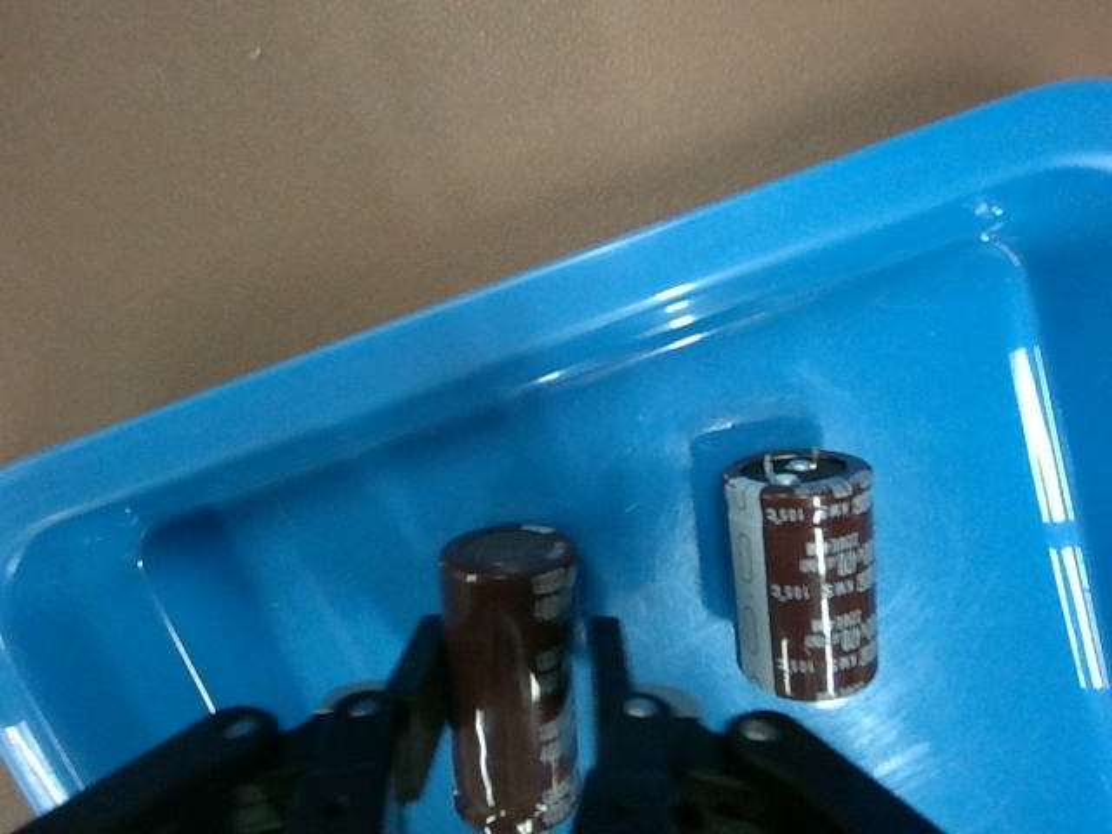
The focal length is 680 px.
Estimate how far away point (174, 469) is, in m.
0.120
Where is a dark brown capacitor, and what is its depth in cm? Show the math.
Pixel: (509, 652)
Endpoints: (449, 679), (570, 679)
Apparent size = 570 − 449 = 121 px
Physical size ≈ 2.5 cm
Depth = focal length × physical size ÷ apparent size = 680 × 2.5 ÷ 121 = 14.0 cm
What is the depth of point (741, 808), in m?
0.104
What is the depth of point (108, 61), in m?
0.138
